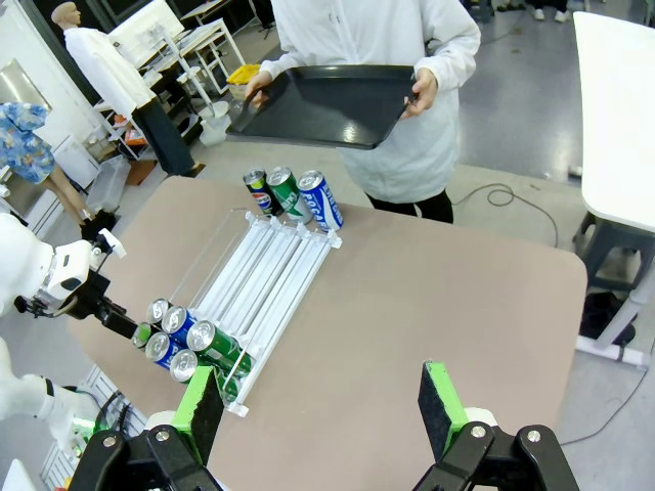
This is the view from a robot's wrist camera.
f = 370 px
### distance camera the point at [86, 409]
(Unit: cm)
78.0

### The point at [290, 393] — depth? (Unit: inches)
25.1

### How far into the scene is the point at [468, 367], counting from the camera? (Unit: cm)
51.1

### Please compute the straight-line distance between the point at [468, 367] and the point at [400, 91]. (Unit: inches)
18.0

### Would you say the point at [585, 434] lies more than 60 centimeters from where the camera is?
yes

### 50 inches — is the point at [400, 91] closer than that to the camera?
yes

